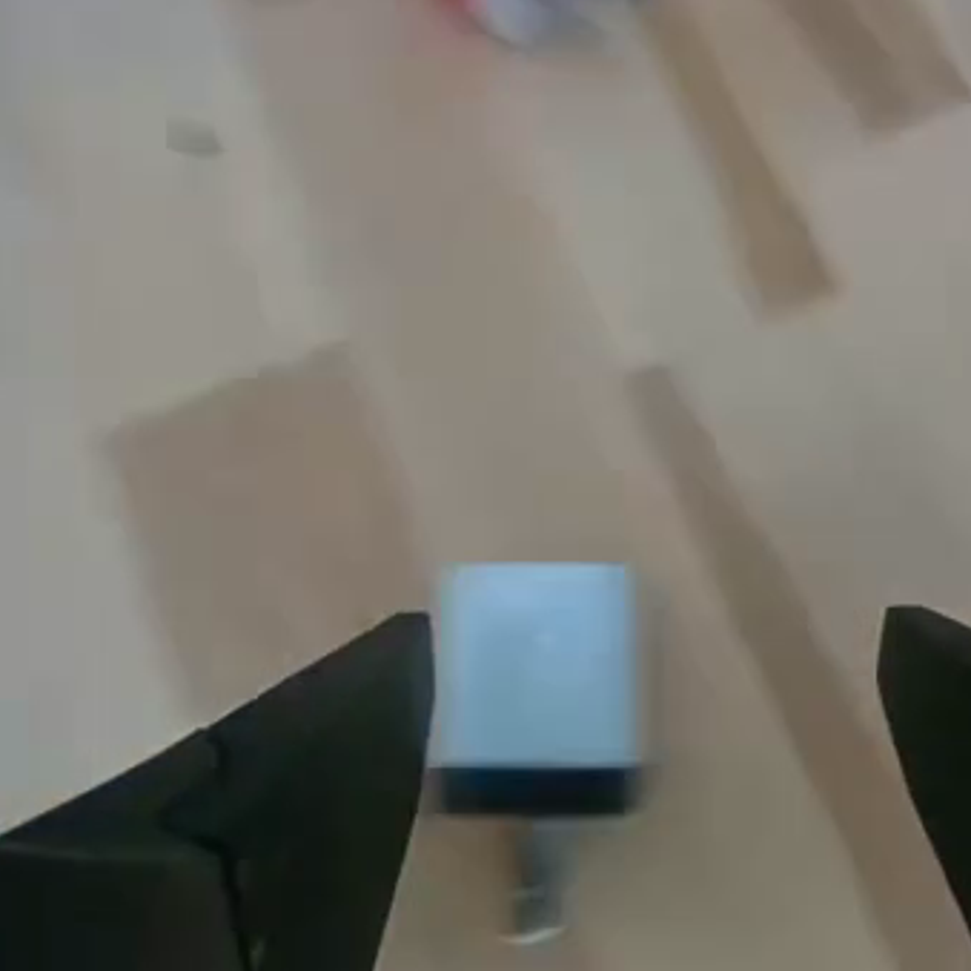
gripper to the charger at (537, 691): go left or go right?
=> Left.
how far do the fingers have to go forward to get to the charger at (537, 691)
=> About 2.0 centimetres.
